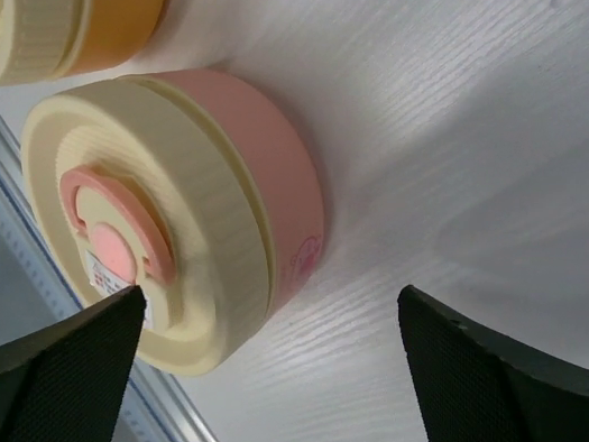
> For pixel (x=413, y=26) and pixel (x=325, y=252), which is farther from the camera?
Pixel (x=325, y=252)
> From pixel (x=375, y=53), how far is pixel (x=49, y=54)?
0.119 m
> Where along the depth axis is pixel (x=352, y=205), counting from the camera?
0.172 m
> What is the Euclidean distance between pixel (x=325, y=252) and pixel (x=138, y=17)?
0.124 m
